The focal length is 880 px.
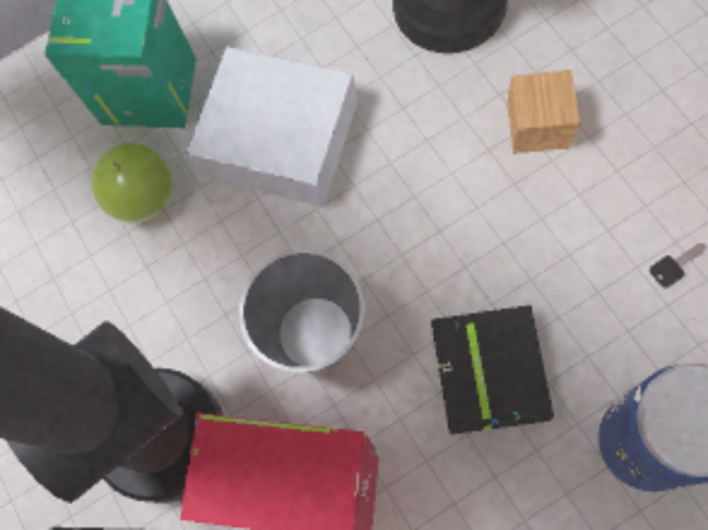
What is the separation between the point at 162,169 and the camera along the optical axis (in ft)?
2.27

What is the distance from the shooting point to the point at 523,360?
63.9 cm

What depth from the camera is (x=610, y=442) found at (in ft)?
1.96

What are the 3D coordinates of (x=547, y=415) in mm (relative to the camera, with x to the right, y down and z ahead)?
(135, 106, 626)

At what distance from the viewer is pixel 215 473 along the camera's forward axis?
1.686ft

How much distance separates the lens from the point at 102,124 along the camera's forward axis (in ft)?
2.47

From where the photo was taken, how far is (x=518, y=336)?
0.64m

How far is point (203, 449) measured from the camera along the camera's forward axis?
51.9 centimetres

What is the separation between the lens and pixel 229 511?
50.7cm

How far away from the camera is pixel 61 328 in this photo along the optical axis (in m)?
0.70
